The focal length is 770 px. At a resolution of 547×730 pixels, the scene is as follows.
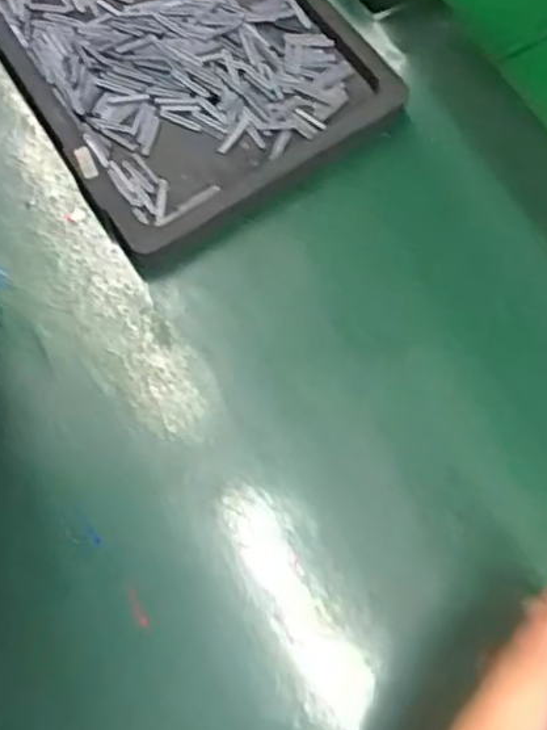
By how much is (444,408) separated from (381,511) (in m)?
0.051

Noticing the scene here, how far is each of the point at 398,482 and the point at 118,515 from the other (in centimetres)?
12.3

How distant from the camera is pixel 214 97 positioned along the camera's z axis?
0.358 meters

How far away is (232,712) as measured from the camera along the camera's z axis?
35.2 cm

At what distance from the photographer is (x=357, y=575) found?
358mm

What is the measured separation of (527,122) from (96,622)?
12.17 inches

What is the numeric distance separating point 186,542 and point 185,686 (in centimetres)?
5.4

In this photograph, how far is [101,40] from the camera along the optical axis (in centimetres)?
35.9

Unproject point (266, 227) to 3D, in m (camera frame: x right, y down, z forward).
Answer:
(-0.003, -0.067, 0.366)

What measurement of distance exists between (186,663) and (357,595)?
0.077 metres

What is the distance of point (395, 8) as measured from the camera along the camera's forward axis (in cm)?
39.1

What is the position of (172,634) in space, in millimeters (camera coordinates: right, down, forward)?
(-45, 110, 360)

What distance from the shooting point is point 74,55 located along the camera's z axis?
0.355 m

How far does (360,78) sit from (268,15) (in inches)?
2.35

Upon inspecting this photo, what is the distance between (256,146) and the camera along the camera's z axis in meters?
0.358

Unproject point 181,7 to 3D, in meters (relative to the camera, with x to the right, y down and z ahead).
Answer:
(-0.047, -0.186, 0.369)

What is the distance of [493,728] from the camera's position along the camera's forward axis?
254 mm

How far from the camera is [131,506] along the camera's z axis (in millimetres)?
363
